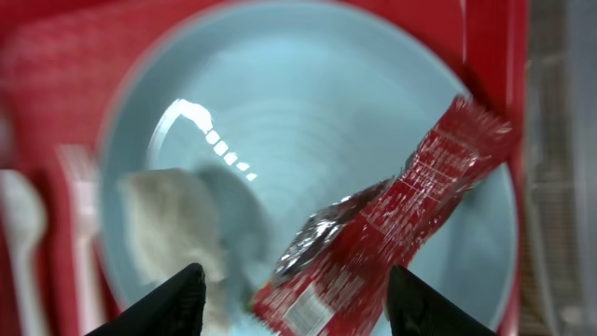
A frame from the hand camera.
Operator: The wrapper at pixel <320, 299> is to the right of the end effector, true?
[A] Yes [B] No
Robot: [A] Yes
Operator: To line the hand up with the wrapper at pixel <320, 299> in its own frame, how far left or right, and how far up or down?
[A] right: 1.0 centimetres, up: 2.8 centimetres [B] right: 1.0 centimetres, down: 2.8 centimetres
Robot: [B] right: 1.0 centimetres, down: 2.8 centimetres
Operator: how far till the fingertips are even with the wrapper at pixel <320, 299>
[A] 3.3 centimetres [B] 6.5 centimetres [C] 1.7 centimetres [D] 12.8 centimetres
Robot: [C] 1.7 centimetres
